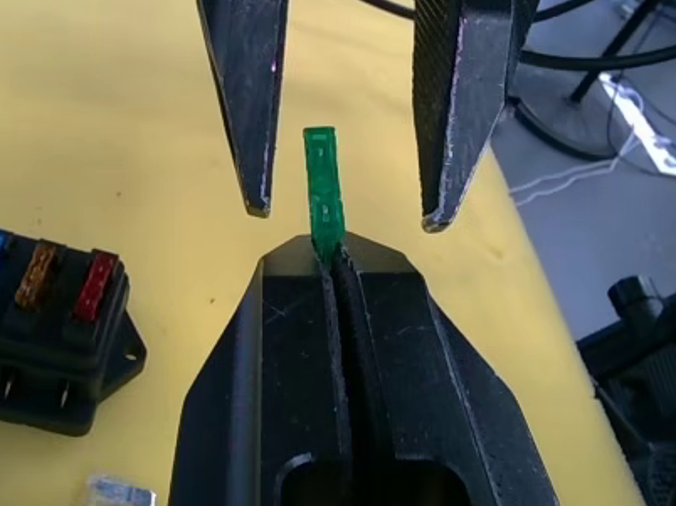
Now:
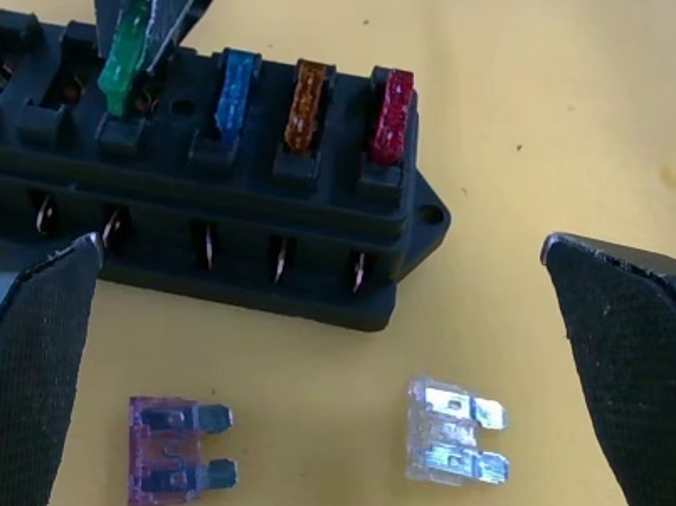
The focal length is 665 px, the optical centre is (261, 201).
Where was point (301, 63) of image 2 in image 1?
[41, 242]
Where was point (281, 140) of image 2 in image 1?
[13, 300]
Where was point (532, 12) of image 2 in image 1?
hidden
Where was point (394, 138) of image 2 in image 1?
[89, 304]
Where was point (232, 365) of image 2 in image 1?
out of view
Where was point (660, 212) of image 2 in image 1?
hidden
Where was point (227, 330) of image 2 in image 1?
out of view
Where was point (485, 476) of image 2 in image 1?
out of view
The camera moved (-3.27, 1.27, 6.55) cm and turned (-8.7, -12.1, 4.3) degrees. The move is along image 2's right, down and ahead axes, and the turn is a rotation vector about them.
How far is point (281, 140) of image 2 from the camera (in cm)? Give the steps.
Match in image 1: (13, 300)
Lens distortion: small
Corrected for the turn = (13, 300) rotated by (8.7, 12.1, -4.3) degrees = (169, 208)
Disparity in x = 169 - 281 = -112 px
Pixels from centre = 169 - 261 = -92 px
Depth = (focal length * move right - pixels from centre * move ahead) / disparity = (665 * (-3.27) - (-92) * 6.55) / (-112) = (-2174.55 - (-602.6)) / (-112) = -1571.95 / (-112) = 14.0 cm
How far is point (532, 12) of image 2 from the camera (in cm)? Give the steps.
Match in image 1: hidden, so can't triangulate
Depth: about 20.4 cm
